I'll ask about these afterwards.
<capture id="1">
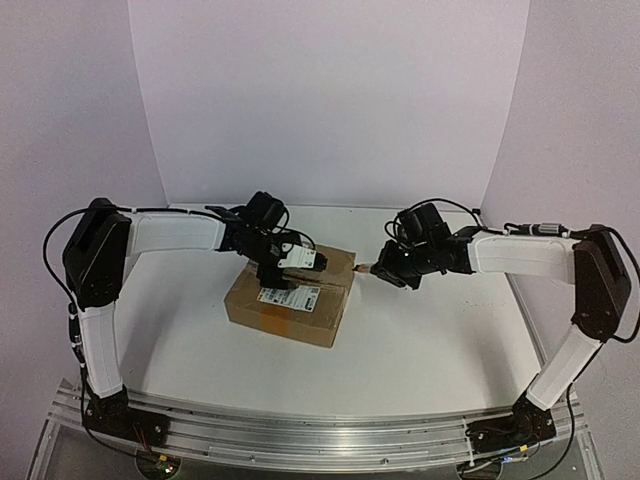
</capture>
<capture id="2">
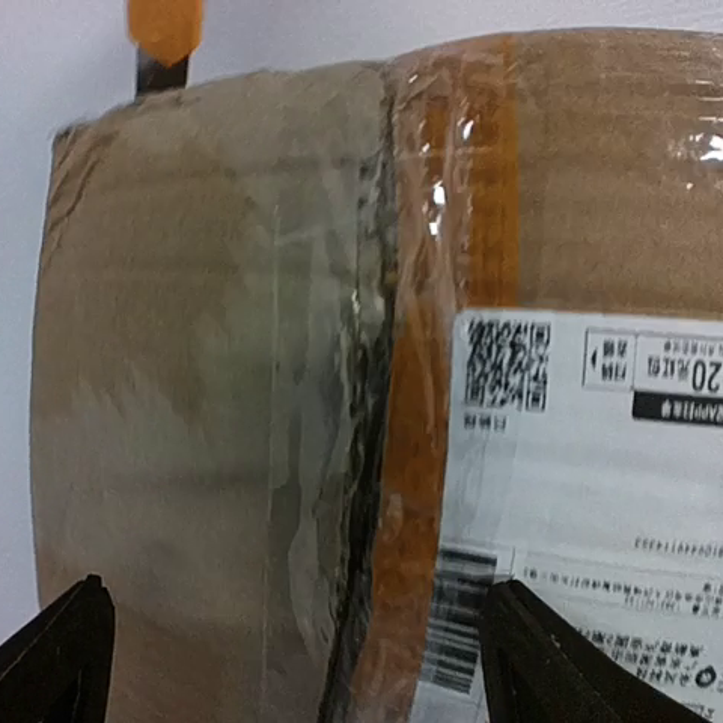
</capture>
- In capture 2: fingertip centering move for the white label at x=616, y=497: right: 0.057 m; up: 0.031 m
